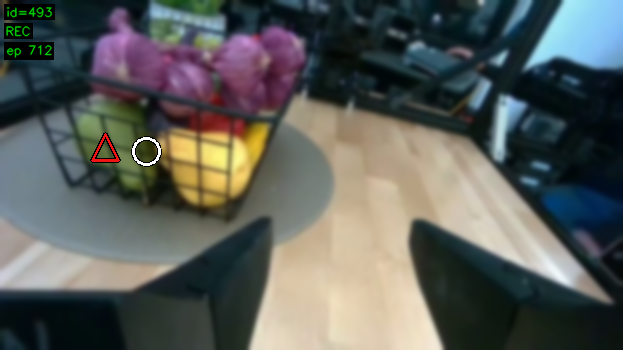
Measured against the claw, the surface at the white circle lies left.
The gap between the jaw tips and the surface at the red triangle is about 274 mm.
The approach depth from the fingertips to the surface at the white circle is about 186 mm.
